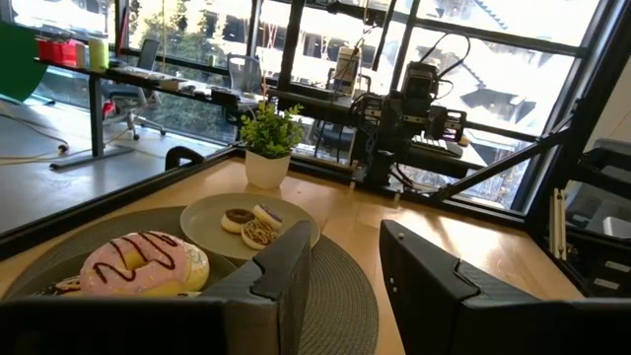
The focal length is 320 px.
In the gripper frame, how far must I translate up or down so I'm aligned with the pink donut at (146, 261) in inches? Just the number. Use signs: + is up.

-3.7

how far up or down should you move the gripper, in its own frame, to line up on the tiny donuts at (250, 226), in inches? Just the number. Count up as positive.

-6.0

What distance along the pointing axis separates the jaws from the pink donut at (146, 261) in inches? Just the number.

4.8

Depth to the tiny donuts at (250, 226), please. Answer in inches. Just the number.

17.3

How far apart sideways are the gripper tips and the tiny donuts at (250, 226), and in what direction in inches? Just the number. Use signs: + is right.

-4.1

